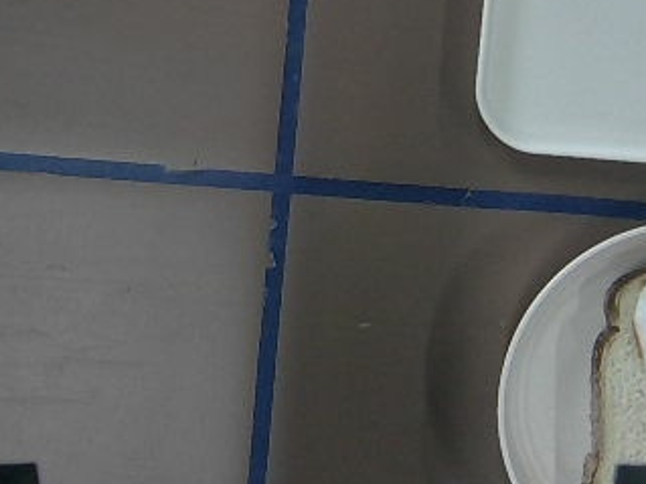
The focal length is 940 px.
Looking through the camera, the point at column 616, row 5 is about 506 millimeters away.
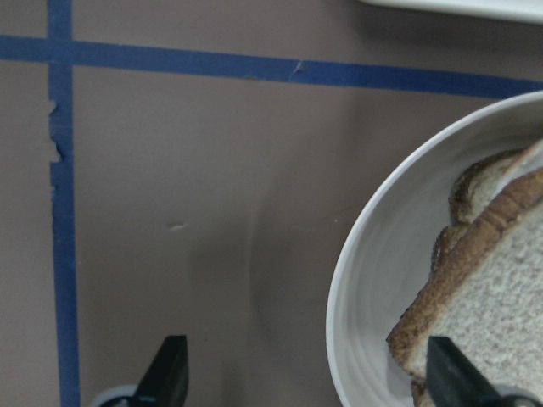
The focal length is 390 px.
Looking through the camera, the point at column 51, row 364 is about 177 millimeters away.
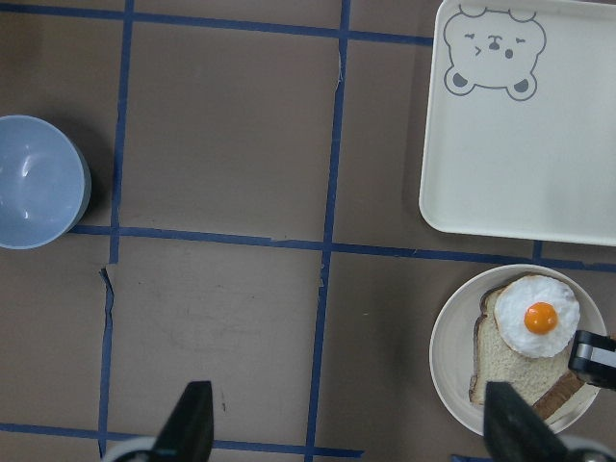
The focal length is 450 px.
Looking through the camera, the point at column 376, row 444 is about 515 millimeters away.
